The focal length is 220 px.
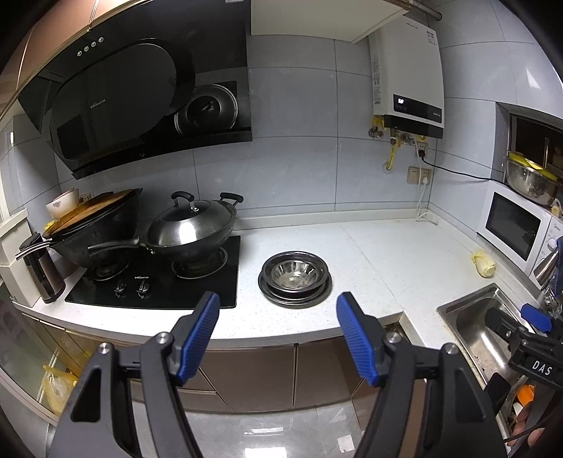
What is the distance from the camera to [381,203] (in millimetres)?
962

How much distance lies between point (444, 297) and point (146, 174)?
1.19 meters

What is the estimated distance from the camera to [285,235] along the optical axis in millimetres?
868

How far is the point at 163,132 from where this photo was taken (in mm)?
649

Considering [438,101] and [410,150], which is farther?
[410,150]

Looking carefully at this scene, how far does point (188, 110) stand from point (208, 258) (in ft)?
1.75

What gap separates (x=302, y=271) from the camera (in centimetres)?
63.0

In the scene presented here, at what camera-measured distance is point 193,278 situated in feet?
2.06

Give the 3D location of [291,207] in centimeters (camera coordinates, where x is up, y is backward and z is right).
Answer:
(12.1, -92.3, 5.4)

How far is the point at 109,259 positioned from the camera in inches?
24.42

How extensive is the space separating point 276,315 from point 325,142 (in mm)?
675

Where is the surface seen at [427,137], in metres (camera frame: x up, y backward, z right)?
(0.495, -0.814, 0.744)

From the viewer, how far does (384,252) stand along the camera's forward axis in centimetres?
72.6

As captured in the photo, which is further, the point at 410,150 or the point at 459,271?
the point at 410,150

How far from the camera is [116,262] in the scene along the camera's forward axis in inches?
25.70

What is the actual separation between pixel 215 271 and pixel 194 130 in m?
0.50

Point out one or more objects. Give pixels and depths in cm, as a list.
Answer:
- white speckled tabletop [380,254]: 72.3 cm
- black hob [155,278]: 62.5 cm
- lidded wok [192,231]: 54.9 cm
